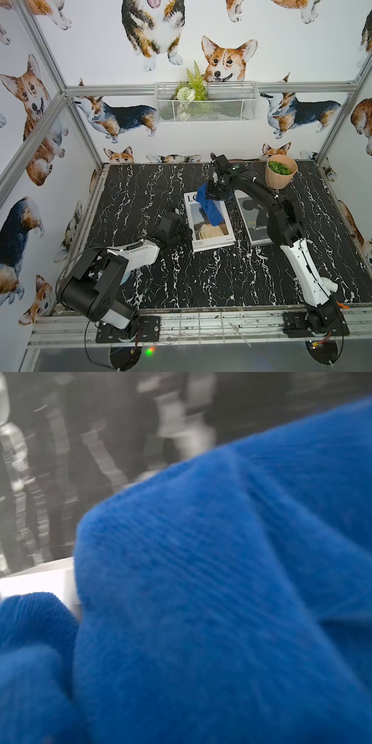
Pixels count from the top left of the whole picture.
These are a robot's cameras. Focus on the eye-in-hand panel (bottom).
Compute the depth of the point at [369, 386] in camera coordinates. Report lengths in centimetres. About 8.6 centimetres.
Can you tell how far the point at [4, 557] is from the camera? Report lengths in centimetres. Its depth is about 15.9 centimetres.
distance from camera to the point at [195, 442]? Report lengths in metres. 0.100 metres from the camera.
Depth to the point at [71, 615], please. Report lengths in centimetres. Maybe 8.1 centimetres.
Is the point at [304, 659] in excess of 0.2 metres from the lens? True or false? false
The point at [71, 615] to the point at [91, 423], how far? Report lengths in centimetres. ~9.8 centimetres
